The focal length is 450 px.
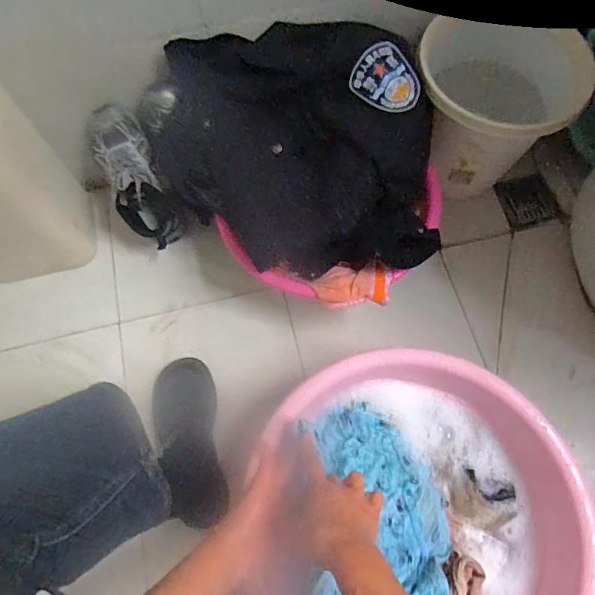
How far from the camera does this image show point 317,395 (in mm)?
620

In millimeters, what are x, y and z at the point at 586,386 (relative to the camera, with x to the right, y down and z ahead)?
(473, 145, 732)

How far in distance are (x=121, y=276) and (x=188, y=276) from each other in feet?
0.418

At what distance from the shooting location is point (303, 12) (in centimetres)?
66.2

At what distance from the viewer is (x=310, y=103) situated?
0.679 metres

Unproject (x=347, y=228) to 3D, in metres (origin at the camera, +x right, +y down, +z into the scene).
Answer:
(0.074, -0.102, 0.669)

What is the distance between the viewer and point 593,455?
69.5 cm

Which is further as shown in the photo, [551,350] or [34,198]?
[551,350]

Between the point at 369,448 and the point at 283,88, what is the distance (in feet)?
1.802

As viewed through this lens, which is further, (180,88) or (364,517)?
(180,88)

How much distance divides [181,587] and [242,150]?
1.907ft

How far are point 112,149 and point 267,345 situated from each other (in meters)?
0.418

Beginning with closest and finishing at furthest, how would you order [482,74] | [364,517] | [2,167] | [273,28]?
1. [364,517]
2. [2,167]
3. [273,28]
4. [482,74]

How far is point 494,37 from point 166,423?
0.807m

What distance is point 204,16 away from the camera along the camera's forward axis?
661 millimetres

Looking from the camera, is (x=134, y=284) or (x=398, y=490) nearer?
(x=398, y=490)

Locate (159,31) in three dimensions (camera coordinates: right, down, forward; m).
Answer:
(-0.203, -0.391, 0.657)

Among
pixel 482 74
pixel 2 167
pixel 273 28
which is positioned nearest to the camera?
pixel 2 167

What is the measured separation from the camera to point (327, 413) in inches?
25.82

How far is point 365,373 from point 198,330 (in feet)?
1.069

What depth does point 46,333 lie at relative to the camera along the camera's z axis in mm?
800

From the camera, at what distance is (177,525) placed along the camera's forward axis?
26.84 inches

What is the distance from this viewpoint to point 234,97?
0.698m
